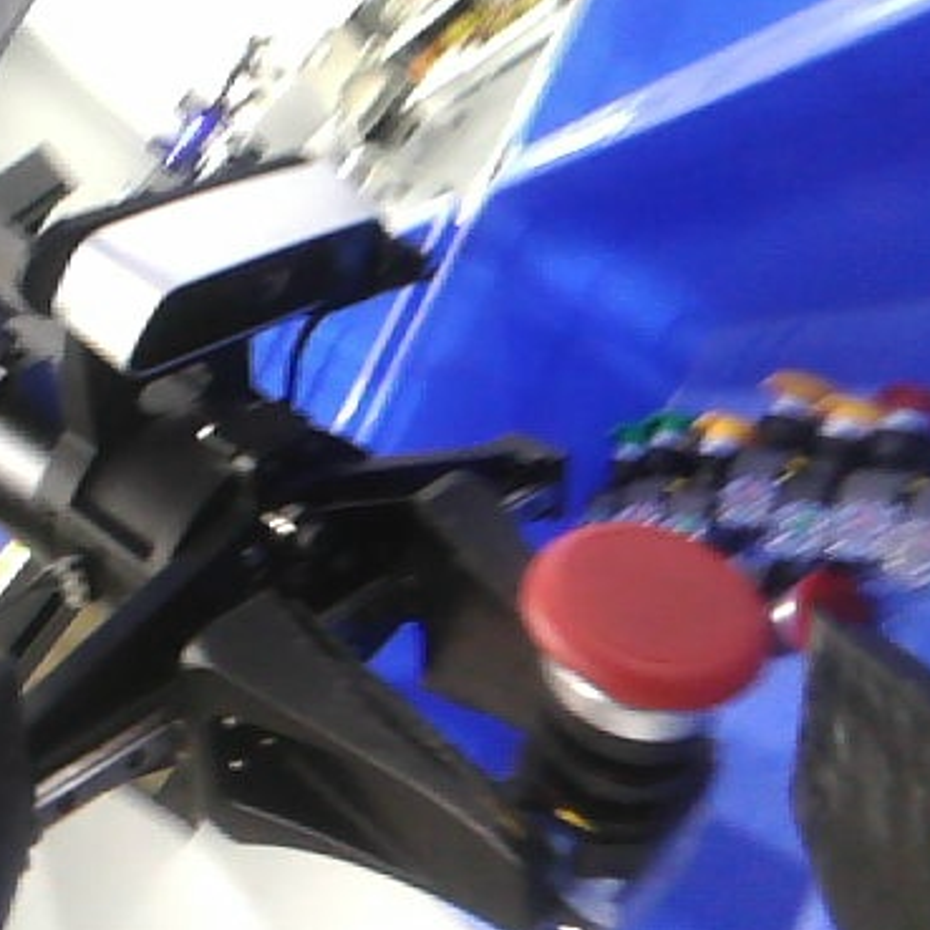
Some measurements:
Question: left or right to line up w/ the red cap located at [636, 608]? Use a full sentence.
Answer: Horizontally, the red cap located at [636, 608] is offset from the gripper to the right.

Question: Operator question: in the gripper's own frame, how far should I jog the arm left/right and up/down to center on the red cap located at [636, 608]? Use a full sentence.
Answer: To line the gripper up with the red cap located at [636, 608] in its own frame, it should move 0.035 meters right and 0.028 meters down.

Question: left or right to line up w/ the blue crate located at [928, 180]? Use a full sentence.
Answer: Horizontally, the blue crate located at [928, 180] is offset from the gripper to the right.

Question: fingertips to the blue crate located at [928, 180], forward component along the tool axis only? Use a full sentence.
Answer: Projected onto the approach axis, the distance from the fingertips to the blue crate located at [928, 180] comes to 0.379 meters.

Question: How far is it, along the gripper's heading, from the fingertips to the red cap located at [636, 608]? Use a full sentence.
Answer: The forward offset of the red cap located at [636, 608] from the gripper's fingertips along the gripper's axis is 0.071 meters.

